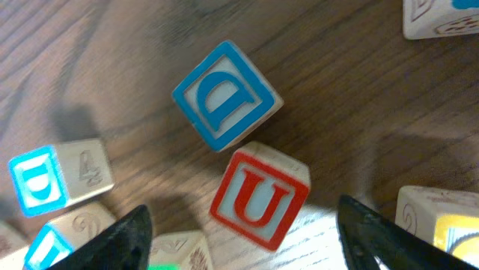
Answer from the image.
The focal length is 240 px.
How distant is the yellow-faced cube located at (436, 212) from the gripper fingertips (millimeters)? 67 mm
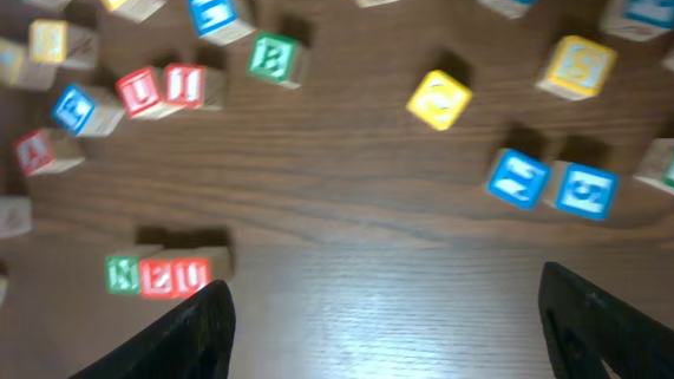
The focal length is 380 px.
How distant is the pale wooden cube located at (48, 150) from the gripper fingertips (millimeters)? 337 mm
